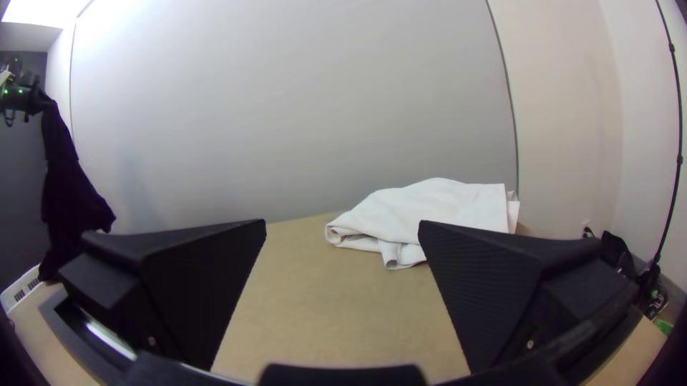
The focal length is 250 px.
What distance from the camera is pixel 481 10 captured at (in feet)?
1.903

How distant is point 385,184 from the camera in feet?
2.242

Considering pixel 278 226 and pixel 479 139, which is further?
pixel 479 139

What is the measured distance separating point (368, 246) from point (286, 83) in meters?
0.474

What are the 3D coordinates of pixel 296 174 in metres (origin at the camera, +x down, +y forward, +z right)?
(0.030, 0.677, -0.133)

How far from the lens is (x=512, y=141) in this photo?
0.668m

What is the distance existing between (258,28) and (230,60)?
0.408 ft

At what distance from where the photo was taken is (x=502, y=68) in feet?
2.038

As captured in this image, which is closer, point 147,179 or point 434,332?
point 434,332

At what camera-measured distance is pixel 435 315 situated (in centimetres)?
21.0

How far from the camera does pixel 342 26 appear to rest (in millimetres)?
597

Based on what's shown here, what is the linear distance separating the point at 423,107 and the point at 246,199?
22.66 inches

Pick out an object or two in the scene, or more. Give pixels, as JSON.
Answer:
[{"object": "shirt", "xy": [68, 189]}]

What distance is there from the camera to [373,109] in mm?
644

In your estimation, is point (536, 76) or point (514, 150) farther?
point (514, 150)

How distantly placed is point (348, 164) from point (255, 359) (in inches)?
21.31

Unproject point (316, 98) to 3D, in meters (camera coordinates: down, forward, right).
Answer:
(-0.175, 0.638, -0.073)

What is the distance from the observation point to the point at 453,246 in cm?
7.6
